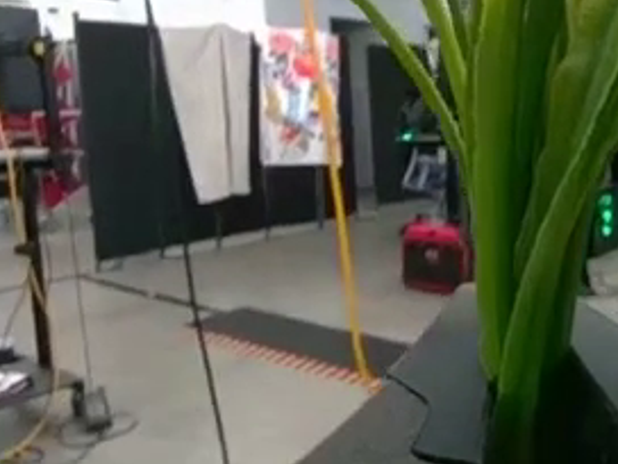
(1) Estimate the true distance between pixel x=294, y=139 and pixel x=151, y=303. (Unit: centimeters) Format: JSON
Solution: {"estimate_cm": 222}
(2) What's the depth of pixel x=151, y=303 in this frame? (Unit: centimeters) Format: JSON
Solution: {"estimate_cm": 459}
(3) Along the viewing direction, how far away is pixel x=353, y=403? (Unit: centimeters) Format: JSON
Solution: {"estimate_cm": 297}
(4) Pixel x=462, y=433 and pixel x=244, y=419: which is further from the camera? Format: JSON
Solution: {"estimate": "pixel x=244, y=419"}
